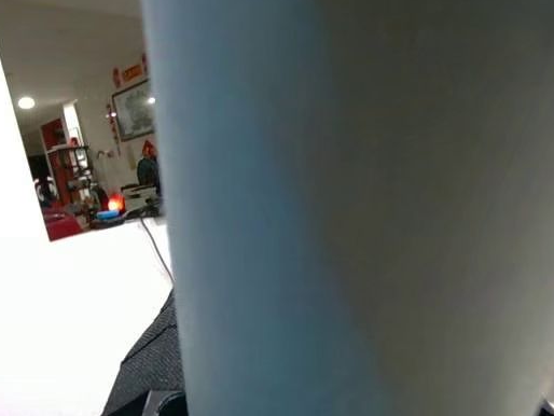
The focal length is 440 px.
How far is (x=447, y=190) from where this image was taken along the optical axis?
0.161 ft

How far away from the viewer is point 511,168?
5.0cm

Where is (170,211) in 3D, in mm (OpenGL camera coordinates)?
(-15, -1, -61)

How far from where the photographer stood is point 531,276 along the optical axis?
55 millimetres

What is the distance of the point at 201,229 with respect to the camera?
56mm

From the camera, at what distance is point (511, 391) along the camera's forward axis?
0.203ft

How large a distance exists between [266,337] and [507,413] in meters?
0.041

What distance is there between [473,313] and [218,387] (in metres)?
0.035

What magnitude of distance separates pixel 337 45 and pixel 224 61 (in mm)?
13

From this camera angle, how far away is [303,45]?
0.047 m

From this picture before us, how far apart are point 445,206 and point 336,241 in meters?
0.013

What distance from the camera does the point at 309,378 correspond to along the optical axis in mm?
55

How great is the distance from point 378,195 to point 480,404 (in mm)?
36

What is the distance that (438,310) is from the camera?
5.2 centimetres

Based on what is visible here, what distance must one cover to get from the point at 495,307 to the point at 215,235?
0.036 metres

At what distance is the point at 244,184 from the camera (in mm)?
51

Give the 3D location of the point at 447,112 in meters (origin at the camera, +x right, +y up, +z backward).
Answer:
(0.019, 0.010, -0.048)

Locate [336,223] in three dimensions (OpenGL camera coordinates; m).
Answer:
(0.007, -0.002, -0.050)
